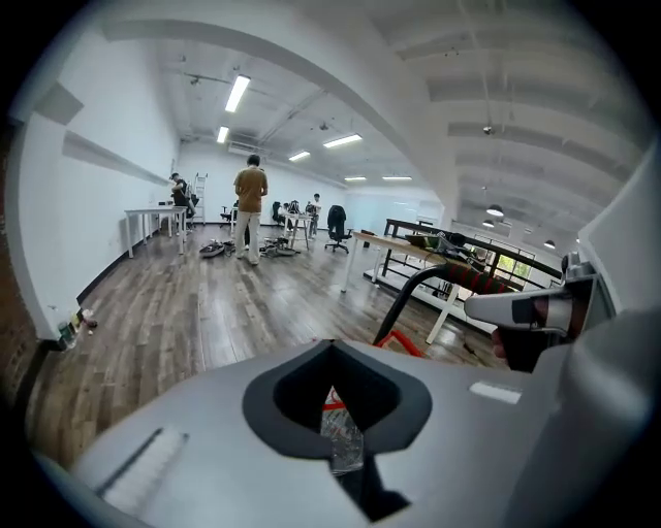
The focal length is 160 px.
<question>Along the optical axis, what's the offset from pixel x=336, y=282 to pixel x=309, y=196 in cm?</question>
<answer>461 cm.</answer>
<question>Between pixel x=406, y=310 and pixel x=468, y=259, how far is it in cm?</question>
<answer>92 cm.</answer>
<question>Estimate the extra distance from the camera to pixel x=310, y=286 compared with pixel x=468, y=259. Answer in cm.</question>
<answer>92 cm.</answer>
